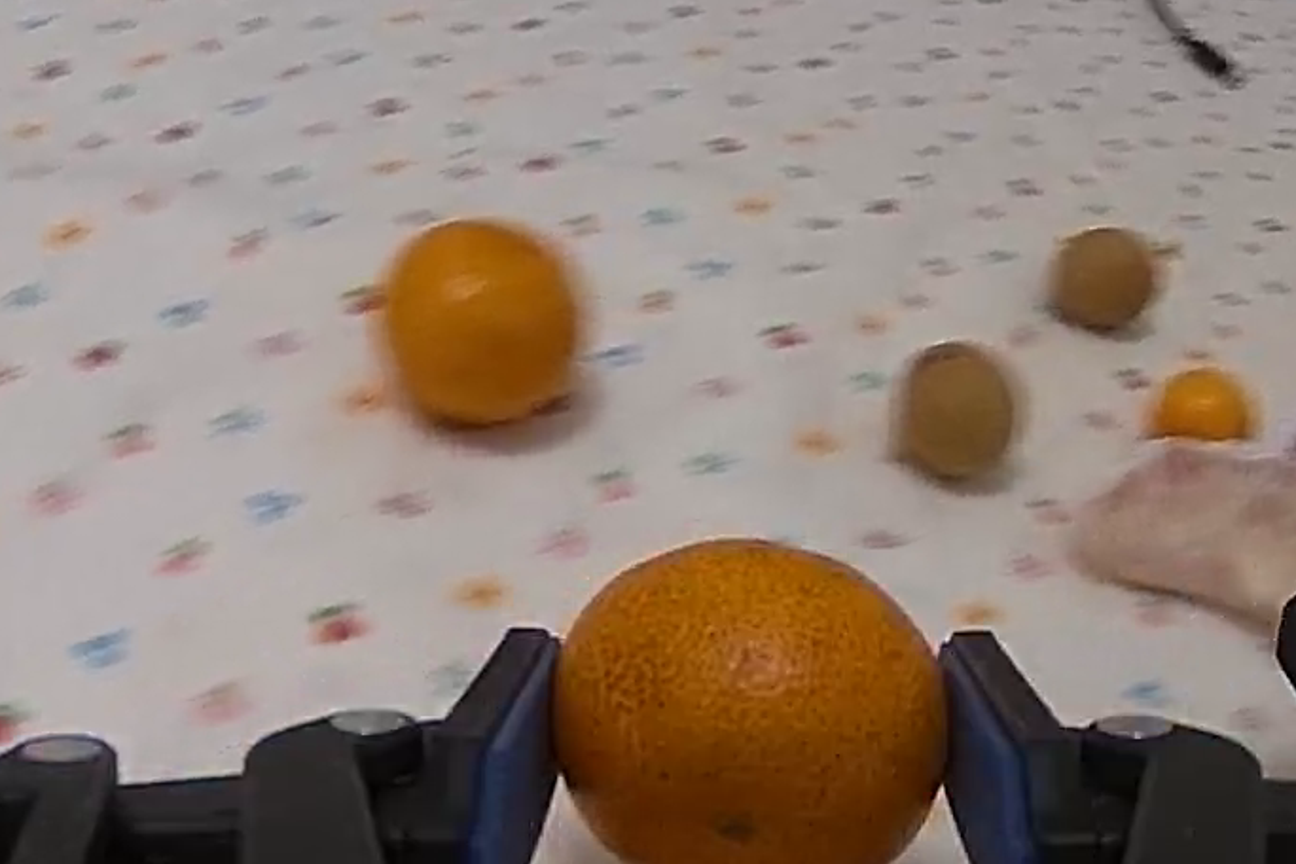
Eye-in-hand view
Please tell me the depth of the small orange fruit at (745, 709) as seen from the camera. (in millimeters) 131
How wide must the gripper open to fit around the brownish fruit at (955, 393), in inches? 1.0
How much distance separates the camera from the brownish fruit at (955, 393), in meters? 0.274
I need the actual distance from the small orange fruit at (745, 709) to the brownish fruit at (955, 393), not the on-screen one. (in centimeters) 14.9
